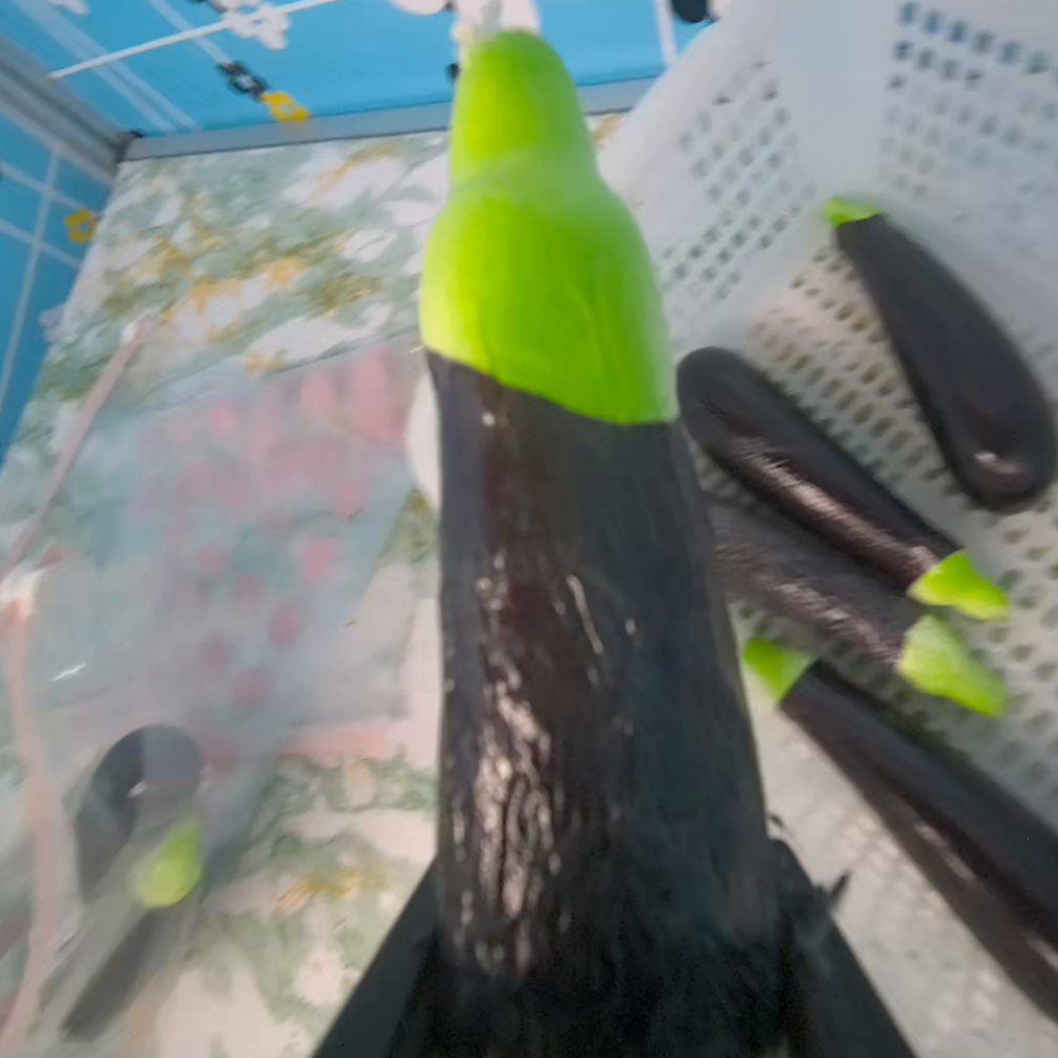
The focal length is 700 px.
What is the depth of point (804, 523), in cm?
28.5
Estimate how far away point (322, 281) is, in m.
0.477
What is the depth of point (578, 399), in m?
0.076
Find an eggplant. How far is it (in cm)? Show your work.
Position in the image: (973, 384)
Endpoints: (896, 229), (1031, 500)
Apparent size = √((1031 - 896)² + (500 - 229)²) = 303 px
True size ≈ 11.9 cm
Depth = focal length × true size / apparent size = 700 × 11.9 / 303 = 27.5 cm
